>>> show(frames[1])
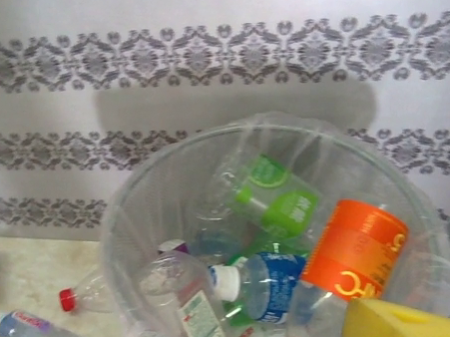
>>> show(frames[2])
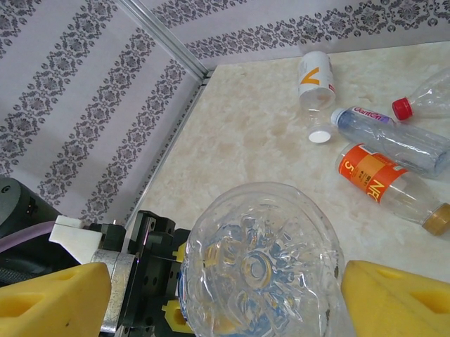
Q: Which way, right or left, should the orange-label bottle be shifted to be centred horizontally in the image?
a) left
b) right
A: a)
